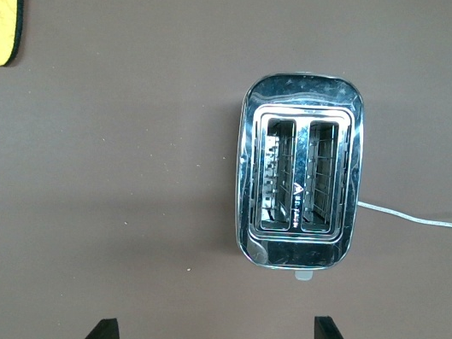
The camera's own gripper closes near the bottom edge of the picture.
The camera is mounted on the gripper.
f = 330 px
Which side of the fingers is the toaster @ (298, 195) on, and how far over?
right by 0.089 meters
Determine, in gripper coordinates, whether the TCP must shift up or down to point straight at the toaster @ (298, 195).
up
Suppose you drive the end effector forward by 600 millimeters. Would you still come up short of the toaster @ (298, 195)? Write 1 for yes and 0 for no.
0
